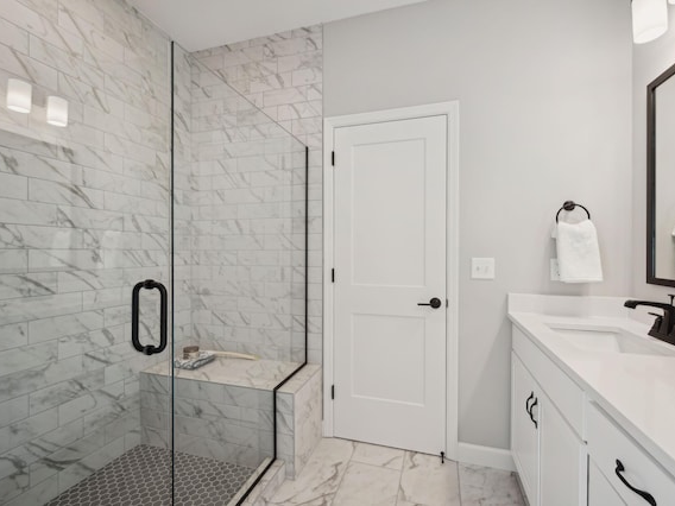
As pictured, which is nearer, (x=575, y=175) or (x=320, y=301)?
(x=575, y=175)

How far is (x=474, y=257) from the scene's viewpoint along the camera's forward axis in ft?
6.15

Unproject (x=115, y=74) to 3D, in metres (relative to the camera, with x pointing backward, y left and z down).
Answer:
(-1.50, 1.00, -0.81)

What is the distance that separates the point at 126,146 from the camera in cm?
148

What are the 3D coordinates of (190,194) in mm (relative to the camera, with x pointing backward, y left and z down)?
(-1489, 664, -268)

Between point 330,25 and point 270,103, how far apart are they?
2.17ft

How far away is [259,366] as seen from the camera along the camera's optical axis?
194 cm

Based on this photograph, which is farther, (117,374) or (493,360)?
(493,360)

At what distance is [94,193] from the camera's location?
1292mm

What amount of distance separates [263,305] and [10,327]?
111 cm

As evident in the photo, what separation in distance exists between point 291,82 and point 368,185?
37.4 inches

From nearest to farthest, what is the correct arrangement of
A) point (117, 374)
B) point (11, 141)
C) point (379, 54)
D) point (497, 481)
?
point (11, 141) → point (117, 374) → point (497, 481) → point (379, 54)

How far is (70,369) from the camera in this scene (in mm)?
1184

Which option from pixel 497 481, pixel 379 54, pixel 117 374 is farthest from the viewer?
pixel 379 54

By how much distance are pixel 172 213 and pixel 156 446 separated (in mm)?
989

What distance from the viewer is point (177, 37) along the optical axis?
92.4 inches

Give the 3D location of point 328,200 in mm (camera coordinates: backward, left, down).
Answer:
(-2155, 53, -355)

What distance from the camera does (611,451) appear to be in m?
0.76

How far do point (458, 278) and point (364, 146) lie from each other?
40.5 inches

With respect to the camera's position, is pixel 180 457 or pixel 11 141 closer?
pixel 11 141

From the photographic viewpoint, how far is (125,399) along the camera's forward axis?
1377 mm

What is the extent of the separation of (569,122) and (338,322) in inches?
70.8

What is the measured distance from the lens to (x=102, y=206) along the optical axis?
133cm
